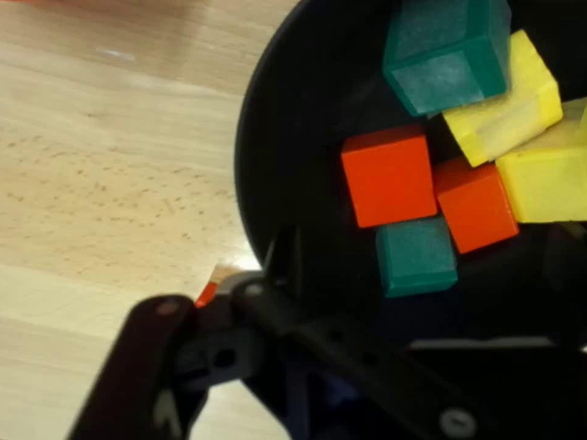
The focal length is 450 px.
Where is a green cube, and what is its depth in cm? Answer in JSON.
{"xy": [419, 257], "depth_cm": 20.7}
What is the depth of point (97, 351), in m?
0.291
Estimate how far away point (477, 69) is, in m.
0.148
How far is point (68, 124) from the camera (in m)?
0.225
